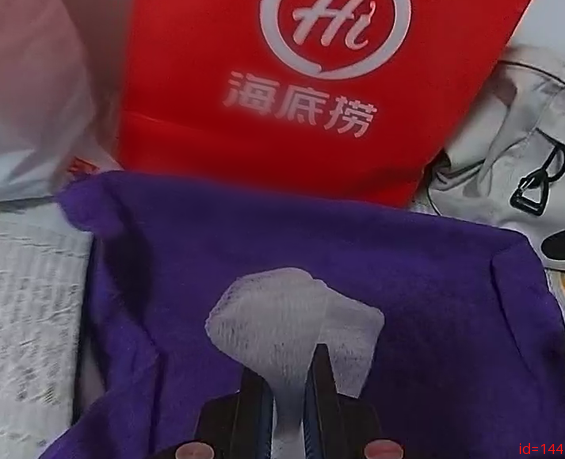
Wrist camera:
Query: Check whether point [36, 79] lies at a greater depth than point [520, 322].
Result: No.
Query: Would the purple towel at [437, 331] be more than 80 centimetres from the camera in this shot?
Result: No.
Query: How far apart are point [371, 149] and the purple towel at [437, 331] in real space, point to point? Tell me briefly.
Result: Straight line: 13.8 centimetres.
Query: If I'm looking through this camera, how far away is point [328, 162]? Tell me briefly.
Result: 33.6 centimetres.
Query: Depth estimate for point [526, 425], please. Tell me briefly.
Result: I'd estimate 29.9 centimetres.
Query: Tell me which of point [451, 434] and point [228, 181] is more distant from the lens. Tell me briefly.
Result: Point [228, 181] is farther.
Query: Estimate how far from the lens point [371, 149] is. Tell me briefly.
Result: Roughly 33.0 centimetres.
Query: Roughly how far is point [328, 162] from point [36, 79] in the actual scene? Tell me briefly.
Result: About 19.9 centimetres apart.
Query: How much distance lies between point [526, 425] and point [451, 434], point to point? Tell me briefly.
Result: My estimate is 7.0 centimetres.
